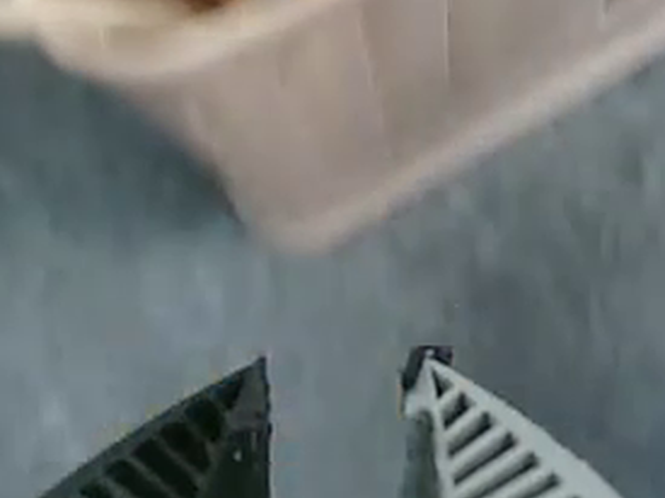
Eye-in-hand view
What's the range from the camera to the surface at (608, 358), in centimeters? 28.4 centimeters
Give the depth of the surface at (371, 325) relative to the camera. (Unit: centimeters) 29.3 centimeters
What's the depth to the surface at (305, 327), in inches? 11.6 inches
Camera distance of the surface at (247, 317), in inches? 11.7 inches
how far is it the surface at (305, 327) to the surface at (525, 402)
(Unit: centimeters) 6.1 centimeters
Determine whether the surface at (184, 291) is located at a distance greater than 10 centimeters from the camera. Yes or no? yes
